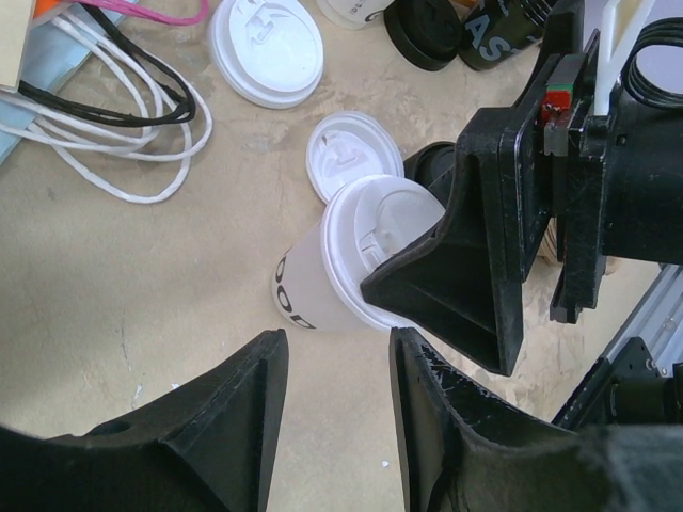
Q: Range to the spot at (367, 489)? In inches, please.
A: 13.1in
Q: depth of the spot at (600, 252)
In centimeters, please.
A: 15.3cm
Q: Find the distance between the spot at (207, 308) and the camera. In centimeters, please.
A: 30.5cm
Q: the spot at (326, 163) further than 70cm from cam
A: No
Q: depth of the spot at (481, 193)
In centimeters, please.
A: 13.7cm
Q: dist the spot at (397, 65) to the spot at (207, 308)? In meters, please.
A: 0.302m
